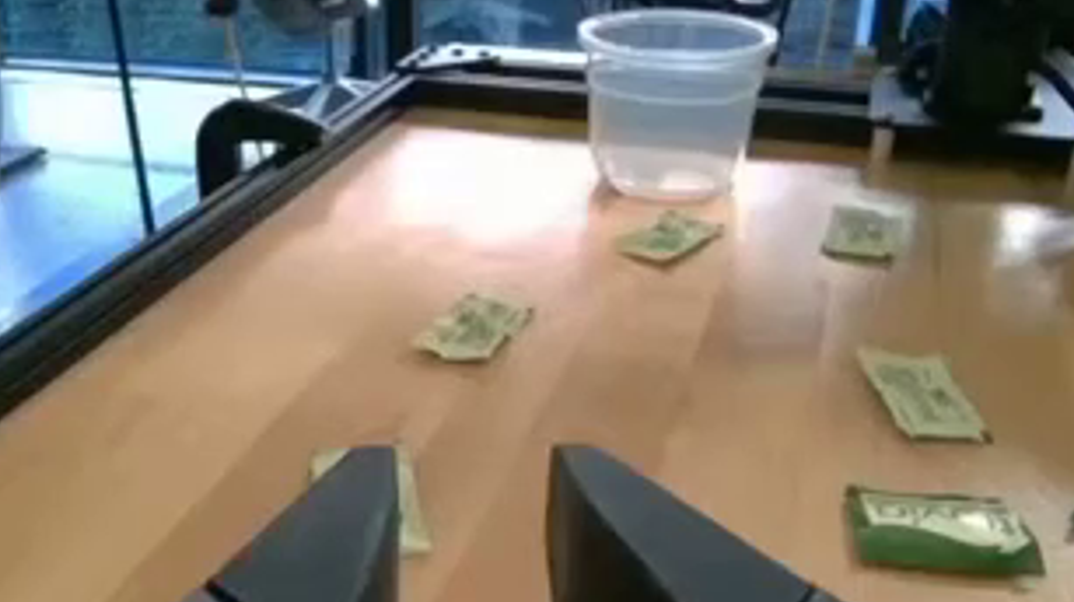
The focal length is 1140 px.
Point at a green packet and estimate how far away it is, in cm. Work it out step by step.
Pixel: (918, 533)
Opposite edges: (852, 525), (1033, 540)
Apparent span = sqrt((1033 - 852)^2 + (540 - 525)^2) = 182 px
Physical span ≈ 5.4 cm
Depth = focal length * physical span / apparent span = 1140 * 5.4 / 182 = 33.8 cm
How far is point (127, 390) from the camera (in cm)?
45.7
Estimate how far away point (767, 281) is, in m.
0.533
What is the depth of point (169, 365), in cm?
47.5
